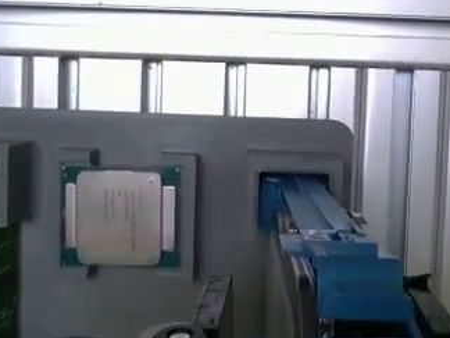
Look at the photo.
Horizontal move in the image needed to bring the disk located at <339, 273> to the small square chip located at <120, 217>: left.
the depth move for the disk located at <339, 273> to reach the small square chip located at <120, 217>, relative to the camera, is farther
